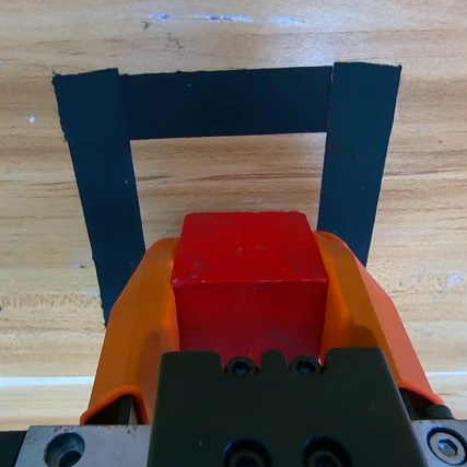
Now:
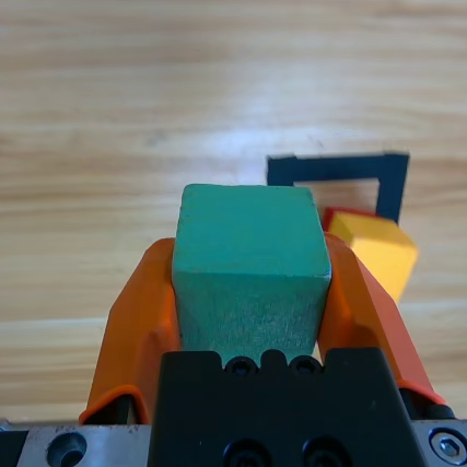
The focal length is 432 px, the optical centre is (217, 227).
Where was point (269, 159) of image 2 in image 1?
[58, 79]
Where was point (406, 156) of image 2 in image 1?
[392, 74]
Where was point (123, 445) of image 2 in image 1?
on the gripper
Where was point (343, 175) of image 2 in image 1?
[241, 119]
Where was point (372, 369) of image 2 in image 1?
on the gripper
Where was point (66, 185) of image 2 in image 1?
out of view
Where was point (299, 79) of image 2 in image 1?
out of view
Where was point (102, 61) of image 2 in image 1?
out of view
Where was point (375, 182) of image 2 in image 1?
[318, 136]
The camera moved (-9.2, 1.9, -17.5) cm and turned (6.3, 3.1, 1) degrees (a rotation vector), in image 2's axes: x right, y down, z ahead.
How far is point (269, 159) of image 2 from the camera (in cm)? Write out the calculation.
Match in image 1: (58, 79)
Lens distortion: small
Corrected for the turn = (58, 79) rotated by (-6.3, -3.1, -1) degrees = (34, 131)
Disparity in x = 34 − 269 = -235 px
Pixels from centre = 34 − 217 = -183 px
Depth = (focal length × move right − pixels from centre × move ahead) / disparity = (432 × (-9.2) − (-183) × (-17.5)) / (-235) = (-3974.4 − 3202.5) / (-235) = -7176.9 / (-235) = 30.5 cm
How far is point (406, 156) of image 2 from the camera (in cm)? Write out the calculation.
Match in image 1: (392, 74)
Lens distortion: small
Corrected for the turn = (392, 74) rotated by (-6.3, -3.1, -1) degrees = (358, 125)
Disparity in x = 358 − 406 = -48 px
Pixels from centre = 358 − 217 = 141 px
Depth = (focal length × move right − pixels from centre × move ahead) / disparity = (432 × (-9.2) − 141 × (-17.5)) / (-48) = (-3974.4 − (-2467.5)) / (-48) = -1506.9 / (-48) = 31.4 cm
